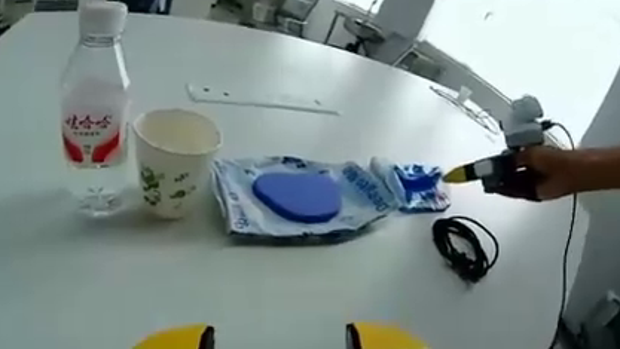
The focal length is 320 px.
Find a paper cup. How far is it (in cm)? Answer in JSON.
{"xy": [177, 140], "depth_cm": 27.0}
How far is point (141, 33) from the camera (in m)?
0.636
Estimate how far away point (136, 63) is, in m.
0.499
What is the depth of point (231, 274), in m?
0.251
